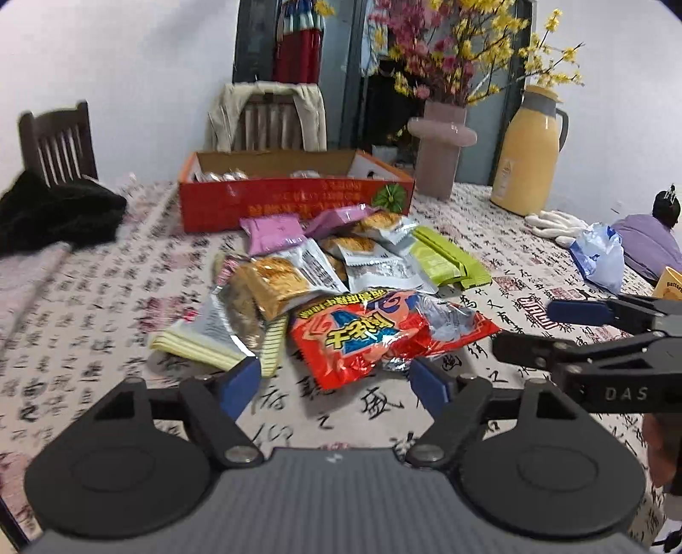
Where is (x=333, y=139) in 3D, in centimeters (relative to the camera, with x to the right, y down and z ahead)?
(-2.0, -95.5, 198.6)

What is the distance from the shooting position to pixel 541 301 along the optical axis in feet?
1.05

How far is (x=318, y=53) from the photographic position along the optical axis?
118.7cm

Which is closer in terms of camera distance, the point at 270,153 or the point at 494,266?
the point at 494,266

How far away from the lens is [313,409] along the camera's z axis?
0.19 m

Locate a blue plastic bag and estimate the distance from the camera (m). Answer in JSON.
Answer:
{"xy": [599, 258], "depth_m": 0.370}

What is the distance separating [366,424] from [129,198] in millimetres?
542

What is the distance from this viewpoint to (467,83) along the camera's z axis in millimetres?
510

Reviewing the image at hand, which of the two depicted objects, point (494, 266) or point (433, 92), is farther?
point (433, 92)

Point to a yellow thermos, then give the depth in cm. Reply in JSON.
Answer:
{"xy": [529, 149], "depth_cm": 54.8}

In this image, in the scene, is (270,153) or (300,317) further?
(270,153)

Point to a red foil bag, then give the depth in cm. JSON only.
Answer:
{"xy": [384, 337], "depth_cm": 20.5}

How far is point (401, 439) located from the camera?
172mm

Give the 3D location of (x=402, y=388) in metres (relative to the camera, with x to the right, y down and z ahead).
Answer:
(0.045, 0.072, 0.207)

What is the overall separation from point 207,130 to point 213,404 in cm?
137.5

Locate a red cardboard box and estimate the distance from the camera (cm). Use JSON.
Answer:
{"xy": [294, 203], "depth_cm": 39.1}

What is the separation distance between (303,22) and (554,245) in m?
1.31

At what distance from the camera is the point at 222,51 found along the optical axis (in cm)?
136.9

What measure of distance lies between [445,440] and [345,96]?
2.12 metres

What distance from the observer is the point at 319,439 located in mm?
168

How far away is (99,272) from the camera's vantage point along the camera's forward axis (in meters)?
0.28
